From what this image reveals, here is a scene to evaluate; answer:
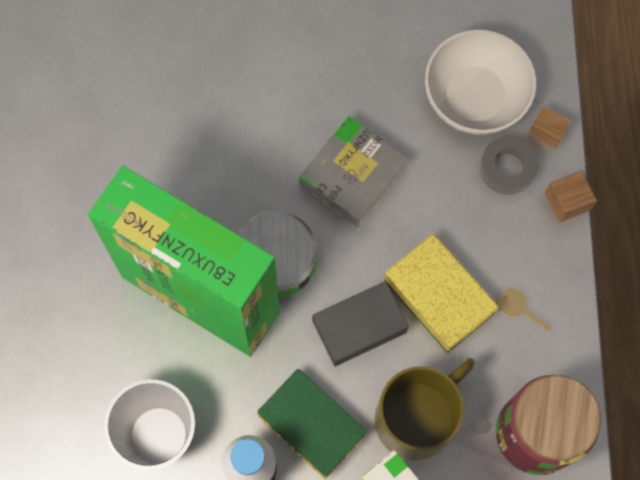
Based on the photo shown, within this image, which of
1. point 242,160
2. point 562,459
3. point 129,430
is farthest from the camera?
point 242,160

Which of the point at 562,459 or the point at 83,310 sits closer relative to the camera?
the point at 562,459

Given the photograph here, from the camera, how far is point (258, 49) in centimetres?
135.7

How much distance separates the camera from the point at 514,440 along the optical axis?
3.785ft

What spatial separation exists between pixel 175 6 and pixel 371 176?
296 millimetres

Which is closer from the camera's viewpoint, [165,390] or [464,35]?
[165,390]

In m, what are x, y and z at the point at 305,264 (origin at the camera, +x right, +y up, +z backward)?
(-0.015, -0.025, -1.253)

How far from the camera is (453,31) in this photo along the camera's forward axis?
1.366m

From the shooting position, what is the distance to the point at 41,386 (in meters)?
1.251

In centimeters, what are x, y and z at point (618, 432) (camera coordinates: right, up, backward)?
(51.9, -33.5, -217.8)

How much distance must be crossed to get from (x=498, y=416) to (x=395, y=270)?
17.7 cm

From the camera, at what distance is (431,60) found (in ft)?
4.308

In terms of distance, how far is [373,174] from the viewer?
128.8 centimetres

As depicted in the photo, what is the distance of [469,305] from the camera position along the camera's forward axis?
124.9 centimetres

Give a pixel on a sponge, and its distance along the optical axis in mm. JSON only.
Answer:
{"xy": [440, 292], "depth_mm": 1252}

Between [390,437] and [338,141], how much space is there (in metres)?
0.318

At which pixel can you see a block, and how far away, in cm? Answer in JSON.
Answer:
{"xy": [360, 323], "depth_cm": 124.1}

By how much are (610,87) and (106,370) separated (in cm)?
140.5

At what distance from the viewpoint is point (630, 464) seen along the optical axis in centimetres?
216.3
